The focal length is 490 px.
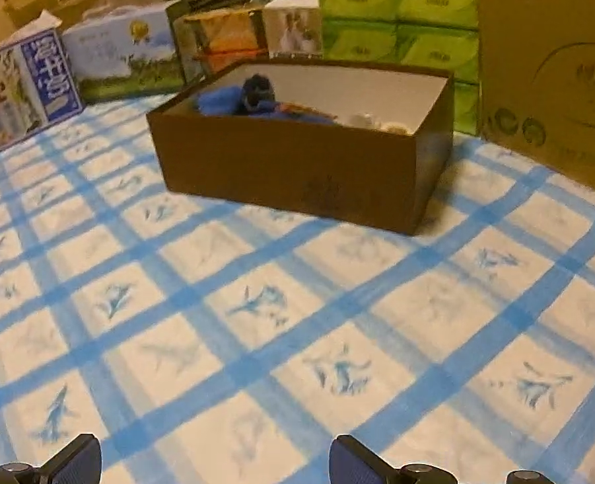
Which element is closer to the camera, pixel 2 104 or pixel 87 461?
pixel 87 461

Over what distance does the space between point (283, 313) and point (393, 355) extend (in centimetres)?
11.1

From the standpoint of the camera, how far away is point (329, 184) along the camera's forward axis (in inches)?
21.32

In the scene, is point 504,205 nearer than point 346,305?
No

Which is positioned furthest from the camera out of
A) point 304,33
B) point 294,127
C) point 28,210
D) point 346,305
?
point 304,33

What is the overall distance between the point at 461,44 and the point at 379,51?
0.136m

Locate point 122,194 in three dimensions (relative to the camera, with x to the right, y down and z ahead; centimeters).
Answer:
(-24.8, -7.3, 68.0)

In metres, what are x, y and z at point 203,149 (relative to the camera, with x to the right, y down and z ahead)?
(-0.111, -0.114, 0.591)

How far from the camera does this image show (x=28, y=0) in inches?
52.72

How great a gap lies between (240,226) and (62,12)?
1.257 meters

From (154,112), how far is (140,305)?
272mm

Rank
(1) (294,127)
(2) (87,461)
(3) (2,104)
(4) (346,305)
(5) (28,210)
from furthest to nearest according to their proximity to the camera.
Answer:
1. (3) (2,104)
2. (5) (28,210)
3. (1) (294,127)
4. (4) (346,305)
5. (2) (87,461)

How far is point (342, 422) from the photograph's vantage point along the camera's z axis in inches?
13.85

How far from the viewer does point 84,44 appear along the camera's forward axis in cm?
100.2

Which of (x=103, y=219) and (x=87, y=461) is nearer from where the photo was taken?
(x=87, y=461)

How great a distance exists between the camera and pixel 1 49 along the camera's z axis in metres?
0.882

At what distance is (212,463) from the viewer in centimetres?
32.9

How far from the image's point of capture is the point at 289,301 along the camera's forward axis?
46.5cm

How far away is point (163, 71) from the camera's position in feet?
3.363

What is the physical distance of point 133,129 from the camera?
2.948 ft

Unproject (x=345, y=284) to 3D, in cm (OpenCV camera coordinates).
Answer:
(4.6, 4.0, 47.6)

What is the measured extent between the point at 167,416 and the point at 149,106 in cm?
80.2

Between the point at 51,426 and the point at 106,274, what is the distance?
0.206 m
